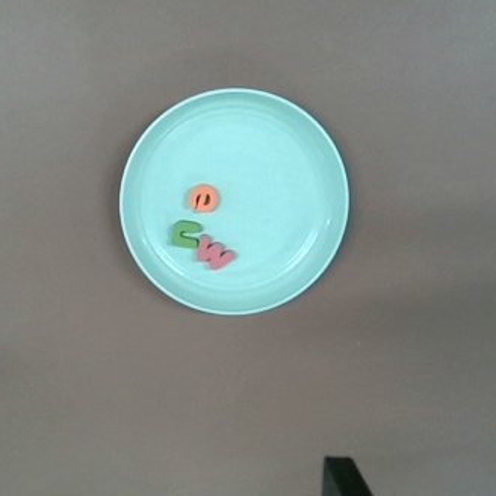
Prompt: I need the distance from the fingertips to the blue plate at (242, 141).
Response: About 390 mm.

